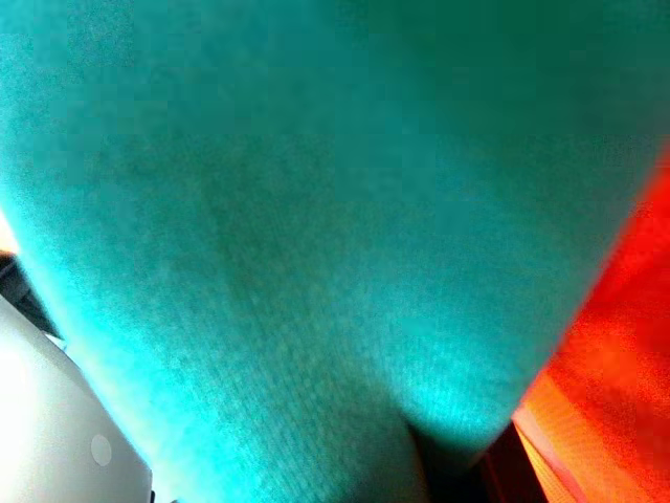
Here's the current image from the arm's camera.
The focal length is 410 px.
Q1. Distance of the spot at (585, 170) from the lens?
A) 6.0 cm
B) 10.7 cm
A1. A

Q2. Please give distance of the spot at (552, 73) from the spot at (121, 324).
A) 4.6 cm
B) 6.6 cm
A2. B

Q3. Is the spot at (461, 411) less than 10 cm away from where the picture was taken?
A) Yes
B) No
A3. A

